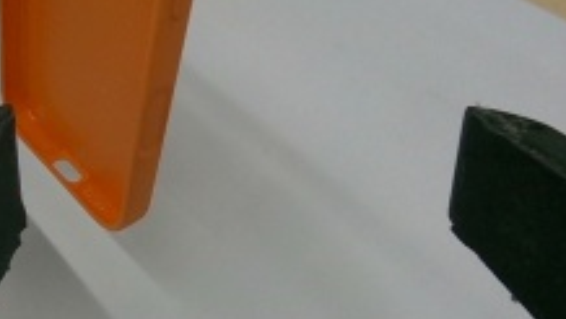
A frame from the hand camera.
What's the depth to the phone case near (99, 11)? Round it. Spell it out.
fifteen centimetres
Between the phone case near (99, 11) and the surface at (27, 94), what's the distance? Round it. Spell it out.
six centimetres
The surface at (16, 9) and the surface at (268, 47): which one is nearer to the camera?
the surface at (16, 9)
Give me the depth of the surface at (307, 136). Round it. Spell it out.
twenty-eight centimetres
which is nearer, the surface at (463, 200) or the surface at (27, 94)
the surface at (463, 200)
